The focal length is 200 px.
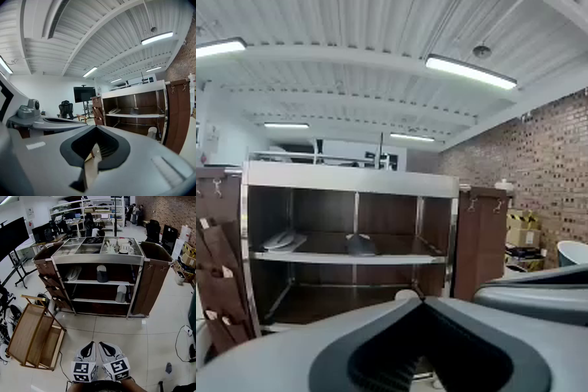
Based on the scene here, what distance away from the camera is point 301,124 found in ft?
14.726

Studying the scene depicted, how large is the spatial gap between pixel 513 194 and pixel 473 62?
82.89 inches

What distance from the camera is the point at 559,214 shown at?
1944 millimetres

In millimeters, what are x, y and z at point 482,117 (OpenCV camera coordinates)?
(1968, -1776, 3980)

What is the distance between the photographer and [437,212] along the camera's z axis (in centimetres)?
86.3

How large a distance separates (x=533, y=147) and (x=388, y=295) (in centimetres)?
287.0

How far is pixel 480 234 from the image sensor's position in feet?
2.415

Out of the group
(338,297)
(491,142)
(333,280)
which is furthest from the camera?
(491,142)

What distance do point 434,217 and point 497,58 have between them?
2599 millimetres

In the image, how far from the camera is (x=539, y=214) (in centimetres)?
226.7

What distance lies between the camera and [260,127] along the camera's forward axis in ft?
16.104

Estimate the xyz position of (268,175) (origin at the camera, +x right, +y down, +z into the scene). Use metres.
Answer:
(-0.403, -0.069, 0.608)

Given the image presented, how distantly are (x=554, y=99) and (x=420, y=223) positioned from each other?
2.669 m

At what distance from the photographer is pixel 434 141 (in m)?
5.486

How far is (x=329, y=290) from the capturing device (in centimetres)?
100.6

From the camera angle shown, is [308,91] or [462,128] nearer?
[308,91]

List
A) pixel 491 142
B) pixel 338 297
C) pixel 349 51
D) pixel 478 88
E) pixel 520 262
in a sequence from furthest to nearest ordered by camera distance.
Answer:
pixel 491 142
pixel 478 88
pixel 349 51
pixel 520 262
pixel 338 297

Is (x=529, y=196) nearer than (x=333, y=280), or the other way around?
(x=333, y=280)

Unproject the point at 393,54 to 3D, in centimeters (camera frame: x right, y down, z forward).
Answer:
(-1.5, -197.9, 246.2)

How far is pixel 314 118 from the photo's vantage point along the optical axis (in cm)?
502.7

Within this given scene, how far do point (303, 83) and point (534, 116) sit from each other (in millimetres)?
4035

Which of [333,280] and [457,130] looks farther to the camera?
[457,130]

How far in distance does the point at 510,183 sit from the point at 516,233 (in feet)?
3.400
